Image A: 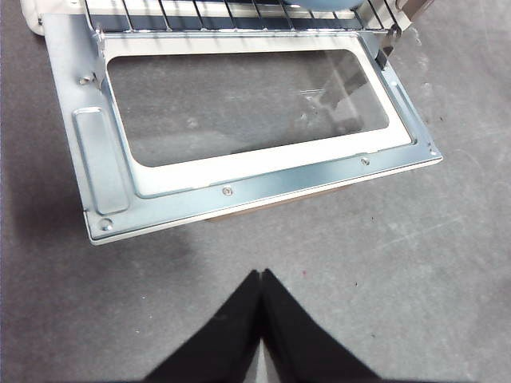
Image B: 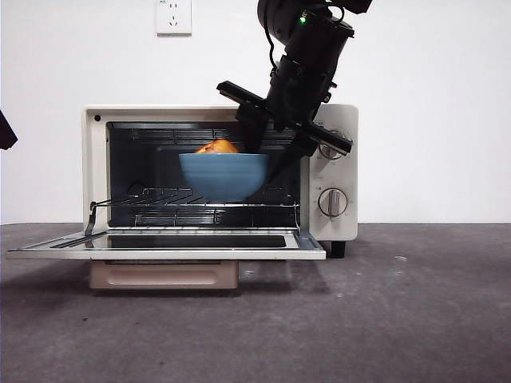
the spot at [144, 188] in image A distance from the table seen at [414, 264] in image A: 24.3 cm
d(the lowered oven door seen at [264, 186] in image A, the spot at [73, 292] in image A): 13.7 cm
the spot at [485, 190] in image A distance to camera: 40.1 cm
